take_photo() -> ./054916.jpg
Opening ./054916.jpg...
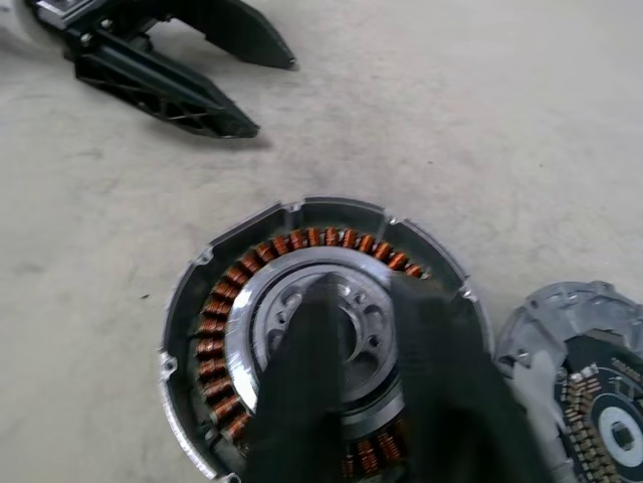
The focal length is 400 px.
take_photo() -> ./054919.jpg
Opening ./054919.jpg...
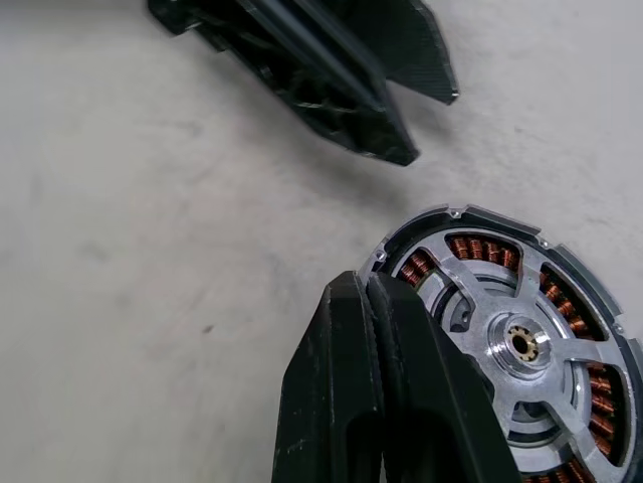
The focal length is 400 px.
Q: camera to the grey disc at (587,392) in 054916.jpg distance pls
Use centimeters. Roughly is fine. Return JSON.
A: {"value_cm": 11}
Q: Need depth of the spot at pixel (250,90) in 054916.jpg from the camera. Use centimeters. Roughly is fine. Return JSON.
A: {"value_cm": 21}
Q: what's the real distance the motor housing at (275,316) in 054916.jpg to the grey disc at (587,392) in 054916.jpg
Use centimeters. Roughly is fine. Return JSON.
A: {"value_cm": 9}
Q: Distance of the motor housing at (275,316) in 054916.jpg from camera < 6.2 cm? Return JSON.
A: {"value": false}
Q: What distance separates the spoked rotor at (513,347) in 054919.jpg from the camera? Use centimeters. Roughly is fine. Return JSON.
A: {"value_cm": 10}
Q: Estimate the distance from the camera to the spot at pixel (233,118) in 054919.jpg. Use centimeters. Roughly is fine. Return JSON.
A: {"value_cm": 15}
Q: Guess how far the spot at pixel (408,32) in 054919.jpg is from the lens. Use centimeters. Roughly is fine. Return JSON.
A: {"value_cm": 14}
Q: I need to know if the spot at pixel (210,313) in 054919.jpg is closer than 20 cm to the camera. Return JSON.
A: {"value": true}
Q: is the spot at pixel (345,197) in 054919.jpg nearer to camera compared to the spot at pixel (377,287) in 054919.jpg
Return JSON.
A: {"value": false}
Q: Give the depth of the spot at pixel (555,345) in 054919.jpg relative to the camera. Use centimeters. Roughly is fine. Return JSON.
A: {"value_cm": 11}
